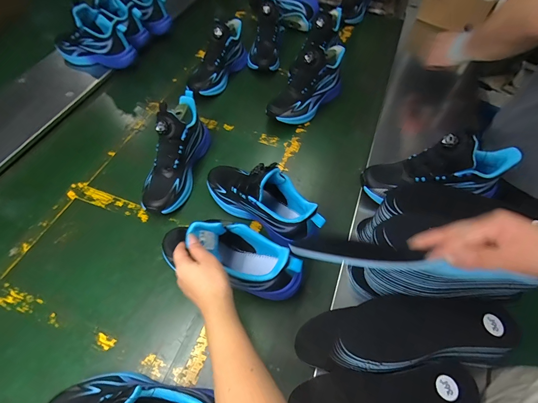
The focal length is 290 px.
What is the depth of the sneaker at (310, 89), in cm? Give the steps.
Opposite edges: (342, 45), (285, 123)
Physical size across the line of sight ≈ 24.7 cm
Size in the image = √((342 - 285)² + (123 - 45)²) = 97 px
Depth = focal length × physical size / size in the image = 290 × 24.7 / 97 = 73.8 cm
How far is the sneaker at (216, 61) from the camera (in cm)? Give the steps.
Opposite edges: (240, 19), (206, 96)
Physical size across the line of sight ≈ 24.9 cm
Size in the image = √((240 - 206)² + (96 - 19)²) = 84 px
Depth = focal length × physical size / size in the image = 290 × 24.9 / 84 = 86.0 cm
